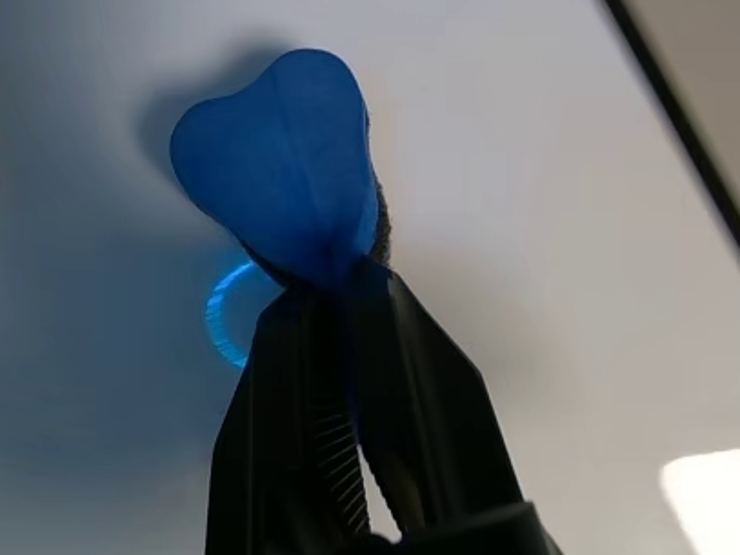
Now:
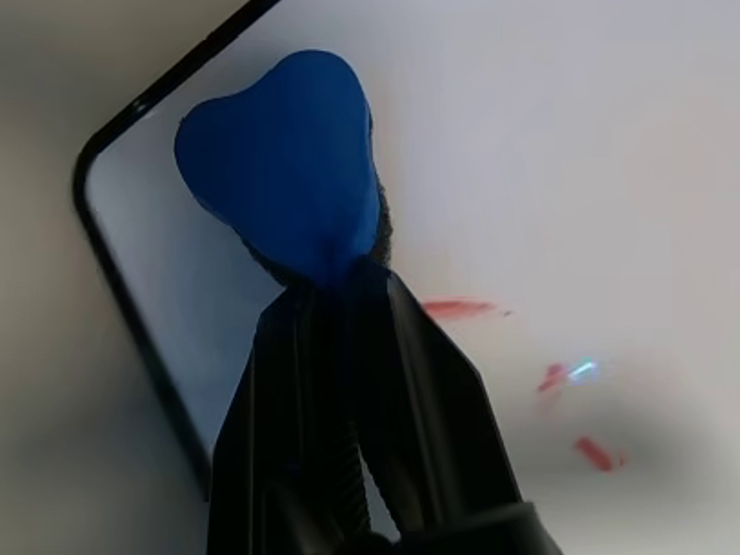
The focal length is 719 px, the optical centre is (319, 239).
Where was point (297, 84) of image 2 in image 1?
moved
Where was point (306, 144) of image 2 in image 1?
moved
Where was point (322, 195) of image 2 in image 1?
moved
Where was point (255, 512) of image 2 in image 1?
on the gripper
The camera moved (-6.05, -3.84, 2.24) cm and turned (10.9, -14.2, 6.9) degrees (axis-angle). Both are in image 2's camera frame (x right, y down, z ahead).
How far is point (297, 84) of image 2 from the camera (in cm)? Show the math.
Match in image 1: it moved, so can't triangulate
Depth ≈ 12.9 cm
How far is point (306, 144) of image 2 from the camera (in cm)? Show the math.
Match in image 1: it moved, so can't triangulate
Depth ≈ 12.7 cm
